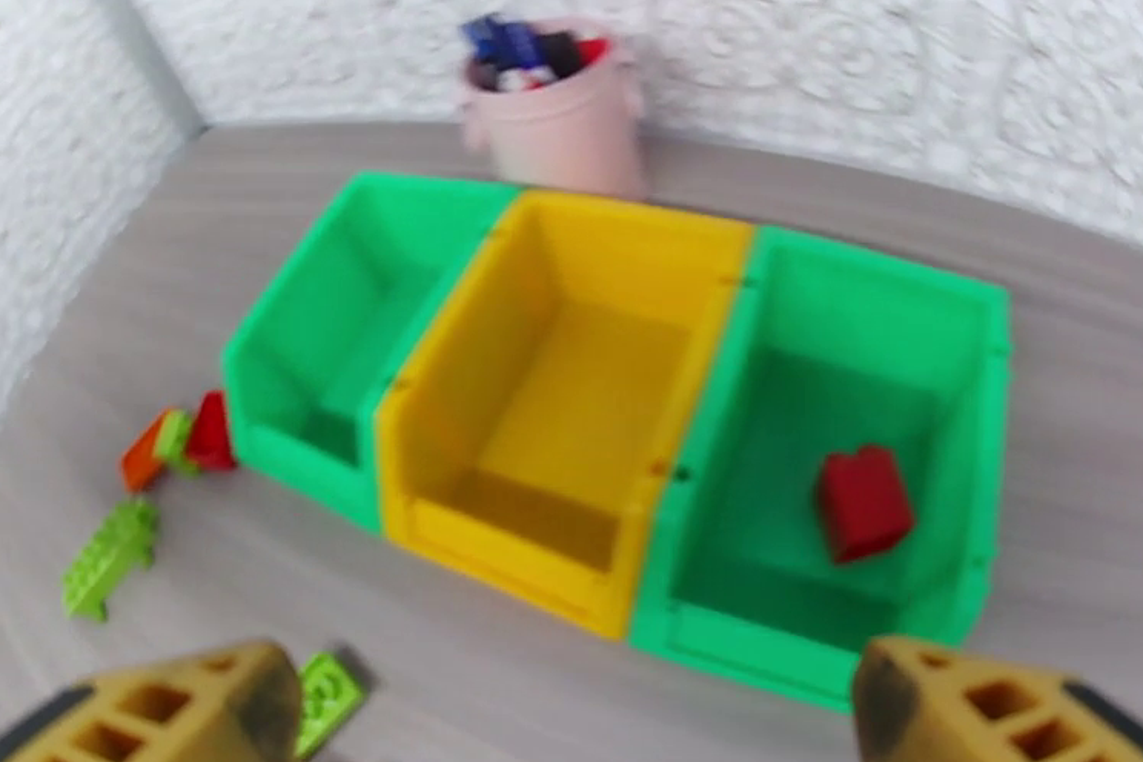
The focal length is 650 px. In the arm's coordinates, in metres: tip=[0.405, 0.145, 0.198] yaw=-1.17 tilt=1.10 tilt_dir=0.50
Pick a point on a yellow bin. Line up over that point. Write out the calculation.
Yellow bin: at (636, 220)
Going straight down, the gripper lands at: (680, 730)
Error right in the picture ≈ 0.004 m
Error up in the picture ≈ 0.214 m
Picture right, in the arm's axes = (cos(yaw), sin(yaw)) = (cos(-1.17), sin(-1.17)) = (0.390, -0.921)
Picture up, in the arm's axes = (-sin(yaw), cos(yaw)) = (0.921, 0.390)
Move = error right × picture right + error up × picture up = 0.004 × (0.390, -0.921) + 0.214 × (0.921, 0.390) = (0.199, 0.080) m
Target = tip + move = (0.405, 0.145) + (0.199, 0.080) = (0.604, 0.225) m
Length of the move = √(0.199² + 0.080²) = 0.214 m
Lined up already (within 0.02 m)? 0.214 ≥ 0.02, so no
